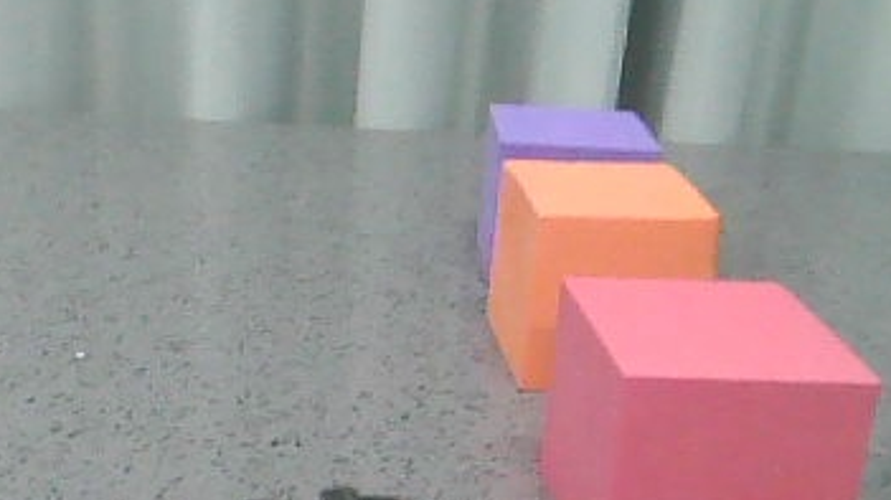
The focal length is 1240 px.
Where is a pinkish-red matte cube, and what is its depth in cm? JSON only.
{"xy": [709, 420], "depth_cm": 28.7}
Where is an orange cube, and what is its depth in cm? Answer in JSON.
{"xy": [574, 217], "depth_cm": 38.3}
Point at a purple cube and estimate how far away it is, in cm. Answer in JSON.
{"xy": [524, 133], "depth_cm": 48.0}
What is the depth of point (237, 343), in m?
0.43
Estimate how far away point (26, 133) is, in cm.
66.4
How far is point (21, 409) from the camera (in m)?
0.38
